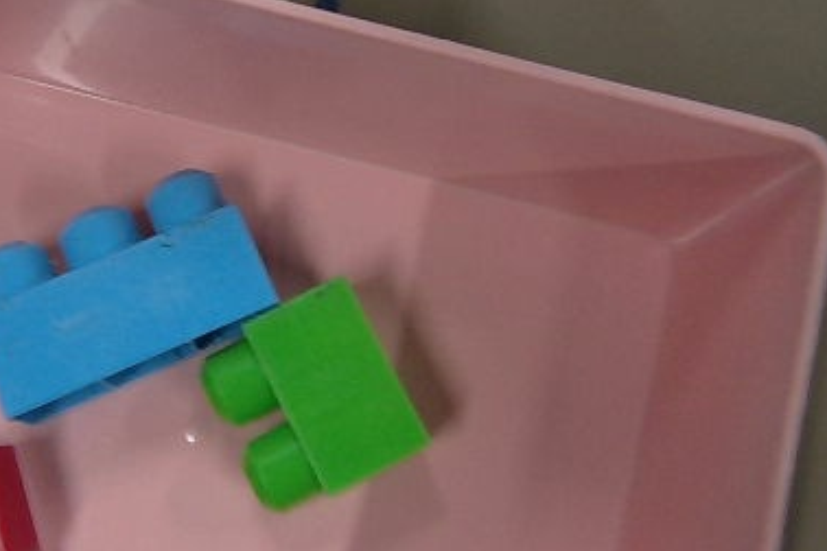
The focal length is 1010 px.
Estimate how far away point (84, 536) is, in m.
0.353
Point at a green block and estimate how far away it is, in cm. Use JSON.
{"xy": [311, 361], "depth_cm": 33.0}
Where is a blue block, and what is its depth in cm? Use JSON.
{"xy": [136, 305], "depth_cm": 33.1}
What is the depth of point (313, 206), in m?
0.374
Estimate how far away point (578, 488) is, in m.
0.358
